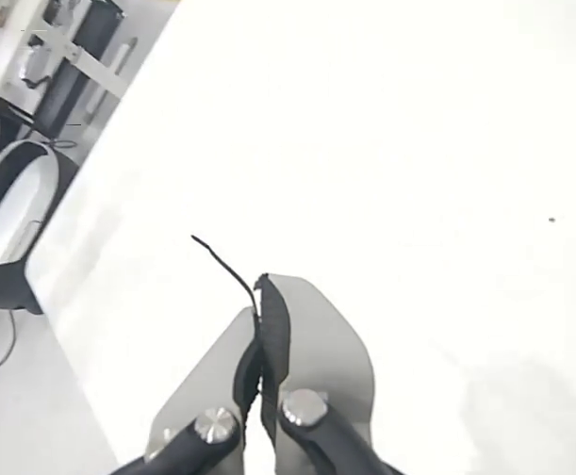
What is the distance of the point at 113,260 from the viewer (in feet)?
1.685

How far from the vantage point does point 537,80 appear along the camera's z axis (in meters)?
0.280

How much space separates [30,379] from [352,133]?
5.827ft

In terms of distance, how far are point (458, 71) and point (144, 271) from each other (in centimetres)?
35.3

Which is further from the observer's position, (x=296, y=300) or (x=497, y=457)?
(x=497, y=457)

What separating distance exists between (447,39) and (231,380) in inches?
12.72

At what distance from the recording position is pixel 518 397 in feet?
0.720

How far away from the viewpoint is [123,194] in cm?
54.3

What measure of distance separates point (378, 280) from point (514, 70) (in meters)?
0.160

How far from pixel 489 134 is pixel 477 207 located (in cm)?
5.0

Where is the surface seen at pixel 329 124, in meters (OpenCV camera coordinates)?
(0.035, -0.090, 0.376)

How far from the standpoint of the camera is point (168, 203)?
18.95 inches

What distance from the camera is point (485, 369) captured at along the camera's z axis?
234 mm

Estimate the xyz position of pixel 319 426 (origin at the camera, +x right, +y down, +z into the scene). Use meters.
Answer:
(0.006, 0.037, 0.077)

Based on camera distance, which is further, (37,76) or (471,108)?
(37,76)

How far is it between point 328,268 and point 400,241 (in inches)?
2.34

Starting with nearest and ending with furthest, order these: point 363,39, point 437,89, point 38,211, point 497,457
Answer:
1. point 497,457
2. point 437,89
3. point 363,39
4. point 38,211

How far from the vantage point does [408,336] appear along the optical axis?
10.59 inches

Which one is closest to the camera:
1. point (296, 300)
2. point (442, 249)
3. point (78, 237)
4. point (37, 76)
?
point (296, 300)

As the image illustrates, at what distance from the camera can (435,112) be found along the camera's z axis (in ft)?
1.040

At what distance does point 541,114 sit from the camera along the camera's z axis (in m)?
0.271

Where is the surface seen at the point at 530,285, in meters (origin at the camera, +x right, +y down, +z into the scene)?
(0.139, 0.029, 0.238)

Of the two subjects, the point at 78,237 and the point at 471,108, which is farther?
the point at 78,237
